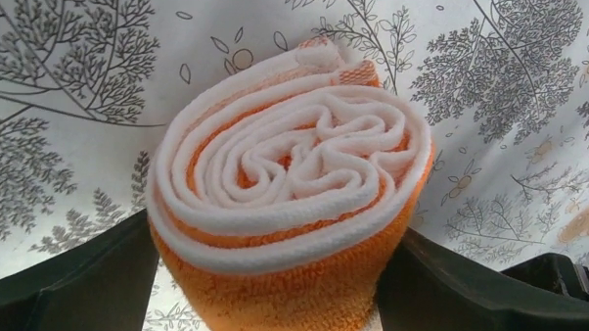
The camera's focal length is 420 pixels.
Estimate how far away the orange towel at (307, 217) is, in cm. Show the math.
Physical size ≈ 6.8 cm
Edges: (148, 190), (402, 234)
Size in the image = √((402 − 148)² + (234 − 190)²) = 258 px
Distance from the camera = focal length × physical size ÷ size in the image = 420 × 6.8 ÷ 258 = 11.1 cm
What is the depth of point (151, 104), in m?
0.14
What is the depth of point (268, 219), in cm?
9.7
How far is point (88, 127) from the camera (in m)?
0.13
